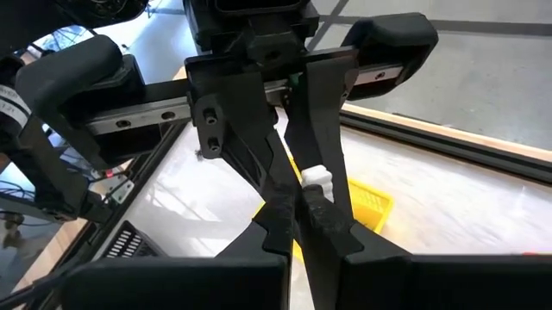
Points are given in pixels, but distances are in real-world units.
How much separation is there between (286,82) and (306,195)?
0.069m

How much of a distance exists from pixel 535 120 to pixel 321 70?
130.6 centimetres

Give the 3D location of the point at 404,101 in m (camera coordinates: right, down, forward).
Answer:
(0.611, -0.247, 1.318)

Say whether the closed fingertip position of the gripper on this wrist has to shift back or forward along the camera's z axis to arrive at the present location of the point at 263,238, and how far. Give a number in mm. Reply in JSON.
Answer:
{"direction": "back", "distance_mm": 43}

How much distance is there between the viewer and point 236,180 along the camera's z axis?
500 mm

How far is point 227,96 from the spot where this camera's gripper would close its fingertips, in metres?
0.052

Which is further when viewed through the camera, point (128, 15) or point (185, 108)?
point (128, 15)

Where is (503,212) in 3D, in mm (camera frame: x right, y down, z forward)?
(252, 65, 307)

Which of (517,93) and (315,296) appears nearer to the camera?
(315,296)

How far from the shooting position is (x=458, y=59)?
128.8 cm

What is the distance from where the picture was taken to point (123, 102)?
0.124 metres

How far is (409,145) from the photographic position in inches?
15.26

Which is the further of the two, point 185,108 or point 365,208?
point 365,208

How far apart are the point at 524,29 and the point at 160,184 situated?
1.582 metres

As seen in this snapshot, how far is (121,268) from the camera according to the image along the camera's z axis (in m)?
0.034

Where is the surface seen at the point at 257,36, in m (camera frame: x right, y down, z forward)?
(-0.007, -0.050, 0.119)

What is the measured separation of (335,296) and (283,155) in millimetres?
63

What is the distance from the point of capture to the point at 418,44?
14.2 centimetres

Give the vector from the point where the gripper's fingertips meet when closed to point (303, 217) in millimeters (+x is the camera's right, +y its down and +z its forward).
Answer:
(-1, 3, -17)

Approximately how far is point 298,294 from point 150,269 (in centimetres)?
37.2

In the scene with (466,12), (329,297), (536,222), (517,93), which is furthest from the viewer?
(466,12)

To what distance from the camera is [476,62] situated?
1.244 m

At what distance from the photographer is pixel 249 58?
12.7 centimetres

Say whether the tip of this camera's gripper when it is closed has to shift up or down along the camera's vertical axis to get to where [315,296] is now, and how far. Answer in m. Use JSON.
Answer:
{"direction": "down", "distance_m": 0.024}

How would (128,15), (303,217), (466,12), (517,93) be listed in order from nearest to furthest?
(303,217), (128,15), (517,93), (466,12)

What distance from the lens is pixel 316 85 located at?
0.411ft

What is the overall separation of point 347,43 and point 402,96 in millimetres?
1328
